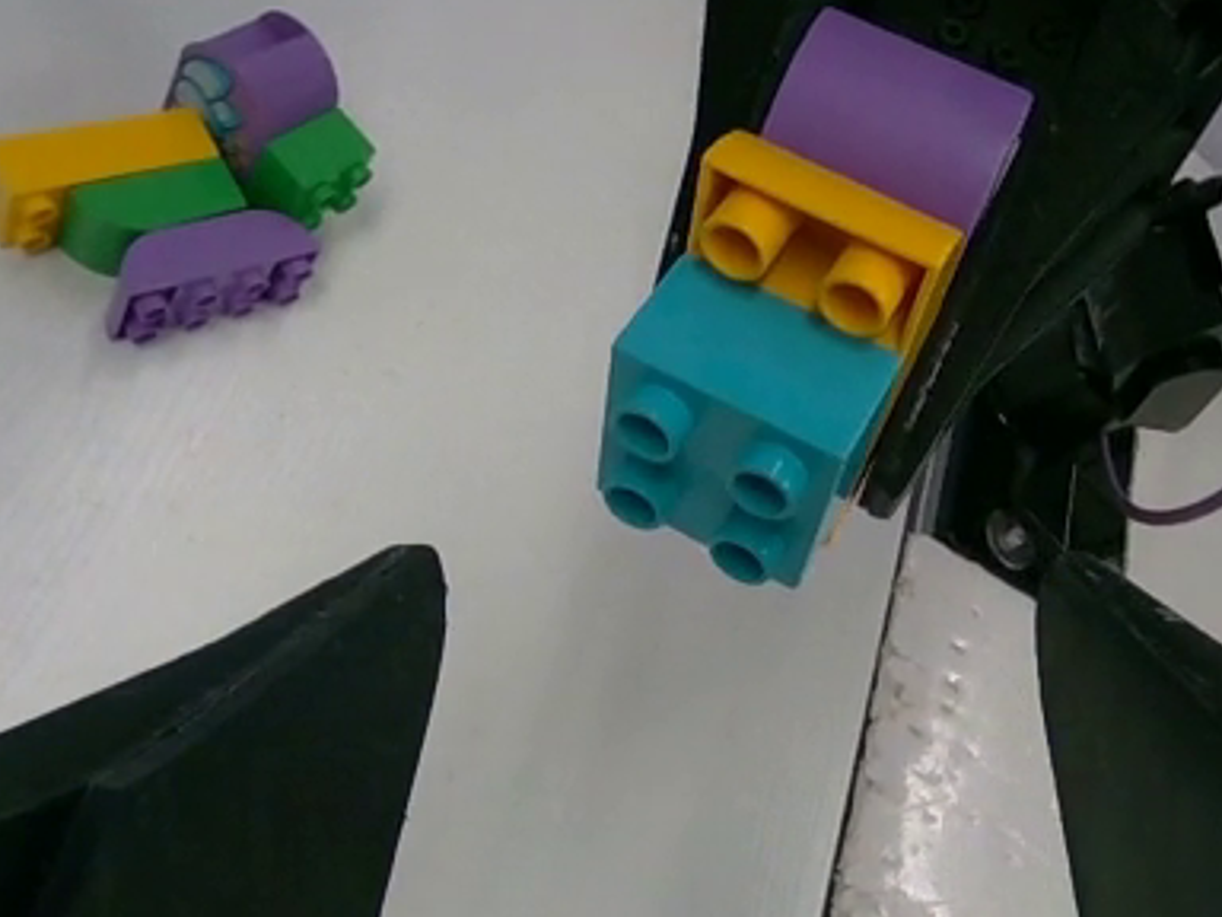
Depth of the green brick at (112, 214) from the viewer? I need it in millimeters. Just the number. 367
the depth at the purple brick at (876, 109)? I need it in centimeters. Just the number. 16
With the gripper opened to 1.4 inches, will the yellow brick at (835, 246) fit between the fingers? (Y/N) Y
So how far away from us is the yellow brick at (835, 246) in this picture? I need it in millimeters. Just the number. 150
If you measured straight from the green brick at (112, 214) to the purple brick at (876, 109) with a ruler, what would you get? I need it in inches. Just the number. 12
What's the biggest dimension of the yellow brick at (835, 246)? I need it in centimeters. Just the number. 3
